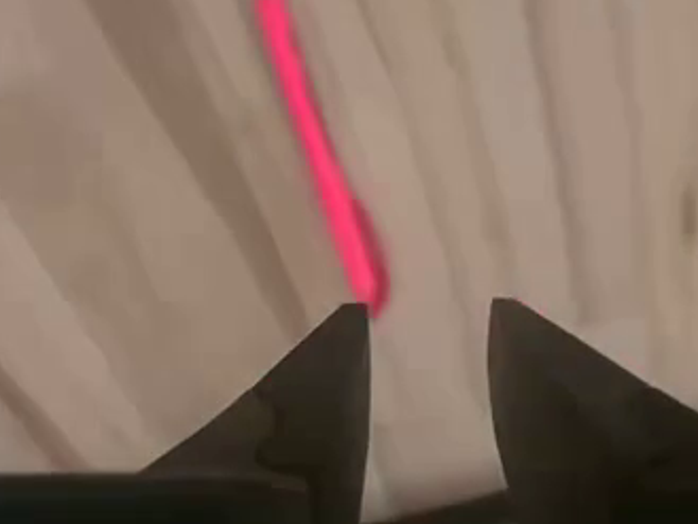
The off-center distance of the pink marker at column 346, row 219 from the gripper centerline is 2 cm left.
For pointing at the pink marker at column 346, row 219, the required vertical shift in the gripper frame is down.
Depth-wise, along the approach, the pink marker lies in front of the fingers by 15 cm.
